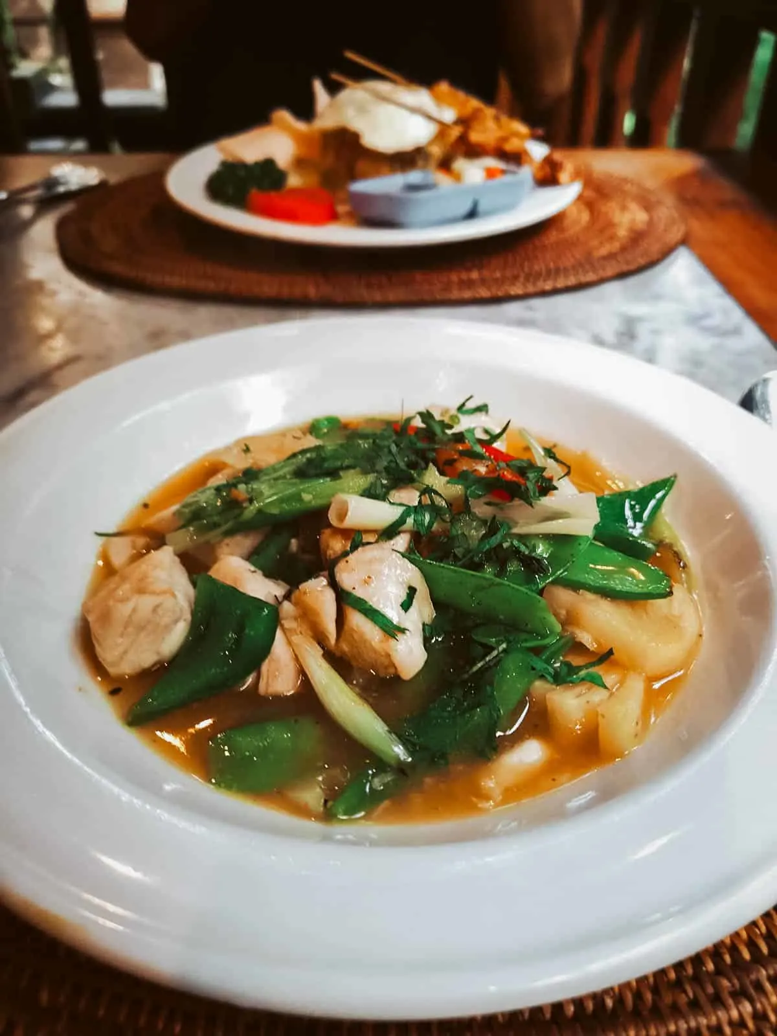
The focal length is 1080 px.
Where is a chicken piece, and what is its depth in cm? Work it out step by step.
Position in the image: (633, 627)
Endpoints: (546, 602), (697, 643)
Span in the image = √((697 − 546)² + (643 − 602)²) = 156 px
Physical span ≈ 5.5 cm
Distance from the camera = focal length × physical span / span in the image = 1080 × 5.5 / 156 = 38.1 cm
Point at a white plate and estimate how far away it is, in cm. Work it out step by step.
Position in the image: (348, 234)
Endpoints: (171, 197), (563, 210)
Span in the image = √((563 − 171)² + (210 − 197)²) = 392 px
Physical span ≈ 21.7 cm
Distance from the camera = focal length × physical span / span in the image = 1080 × 21.7 / 392 = 59.8 cm
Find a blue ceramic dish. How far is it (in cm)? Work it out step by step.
Position in the image: (435, 198)
Endpoints: (350, 204), (531, 188)
Span in the image = √((531 − 350)² + (204 − 188)²) = 182 px
Physical span ≈ 10.1 cm
Distance from the camera = focal length × physical span / span in the image = 1080 × 10.1 / 182 = 59.9 cm
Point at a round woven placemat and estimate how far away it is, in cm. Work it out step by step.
Position in the image: (362, 278)
Endpoints: (62, 252), (678, 241)
Span in the image = √((678 − 62)² + (252 − 241)²) = 616 px
Physical span ≈ 35.1 cm
Distance from the camera = focal length × physical span / span in the image = 1080 × 35.1 / 616 = 61.5 cm
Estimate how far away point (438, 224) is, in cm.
60.7
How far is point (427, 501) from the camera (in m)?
0.398
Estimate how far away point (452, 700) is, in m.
0.362
